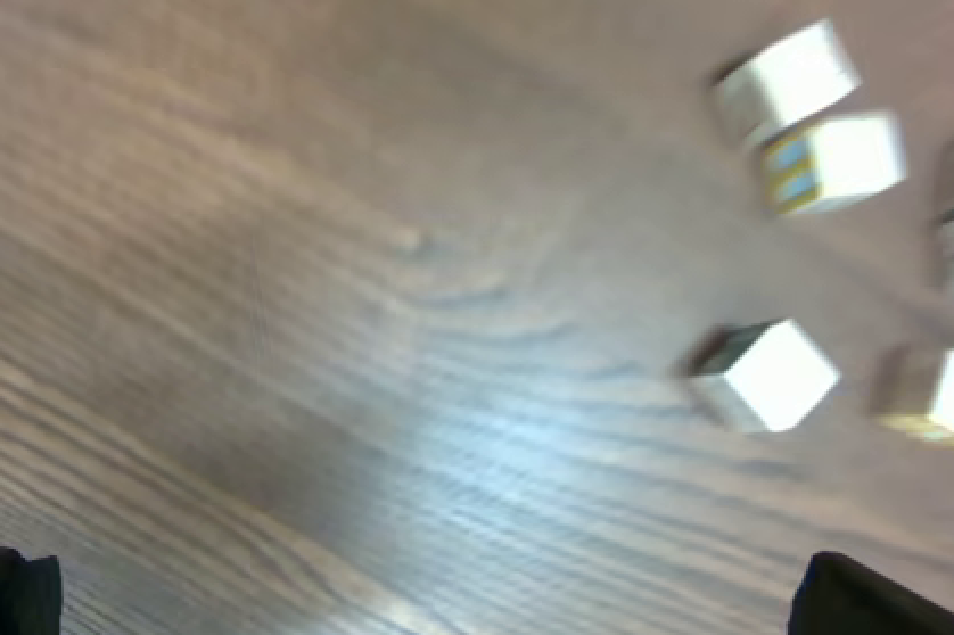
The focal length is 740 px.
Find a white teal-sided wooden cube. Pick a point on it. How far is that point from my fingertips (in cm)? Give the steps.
Where the fingertips would meet: pixel (390, 596), depth ≈ 9.5 cm
White teal-sided wooden cube: pixel (798, 78), depth ≈ 28.7 cm
Ahead = object depth − fingertip depth = 28.7 − 9.5 = 19.2 cm
Right of the fingertips ≈ 15.8 cm
Down from the fingertips ≈ -13.4 cm
Total distance = √(ahead² + right² + down²) = √(19.2² + 15.8² + (-13.4)²) = 28.2 cm
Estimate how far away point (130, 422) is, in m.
0.271
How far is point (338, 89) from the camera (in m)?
0.297
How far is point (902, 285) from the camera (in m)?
0.320
